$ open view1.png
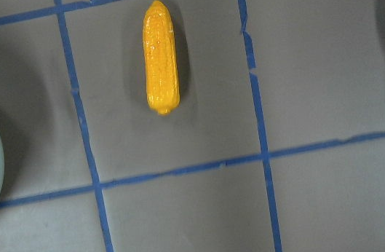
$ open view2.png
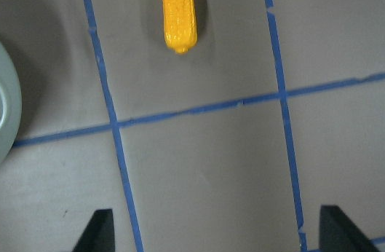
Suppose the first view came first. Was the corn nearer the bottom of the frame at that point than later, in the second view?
yes
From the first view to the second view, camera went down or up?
down
